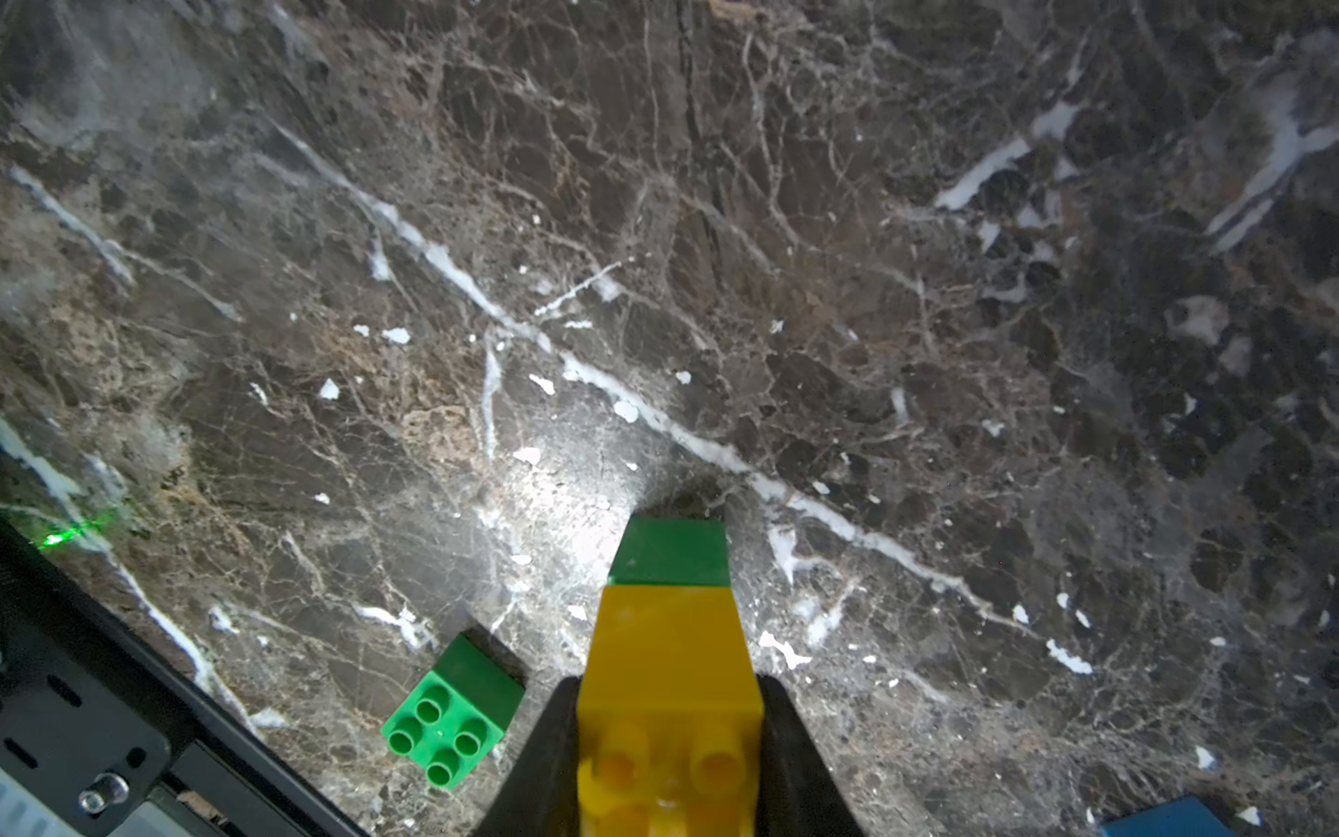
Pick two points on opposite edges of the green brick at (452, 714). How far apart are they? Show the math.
Physical span: about 3.2 cm
Opposite edges: (417, 685), (492, 747)
Span in the image = sqrt((492 - 417)^2 + (747 - 685)^2) = 97 px
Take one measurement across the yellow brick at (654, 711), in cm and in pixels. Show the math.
Physical span: about 3.1 cm
Opposite edges: (577, 711), (762, 711)
Span in the image = 762 - 577 = 185 px
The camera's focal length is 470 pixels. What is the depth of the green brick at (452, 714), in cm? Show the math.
Distance = focal length * physical span / span in the image = 470 * 3.2 / 97 = 15.5 cm
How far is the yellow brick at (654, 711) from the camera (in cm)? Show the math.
Distance = focal length * physical span / span in the image = 470 * 3.1 / 185 = 7.9 cm
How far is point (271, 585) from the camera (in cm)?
17.3
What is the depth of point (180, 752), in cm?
18.9
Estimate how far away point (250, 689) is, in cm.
18.3
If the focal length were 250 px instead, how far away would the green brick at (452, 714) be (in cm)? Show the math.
Distance = focal length * physical span / span in the image = 250 * 3.2 / 97 = 8.2 cm
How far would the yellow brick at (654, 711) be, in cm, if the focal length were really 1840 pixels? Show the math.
Distance = focal length * physical span / span in the image = 1840 * 3.1 / 185 = 30.8 cm
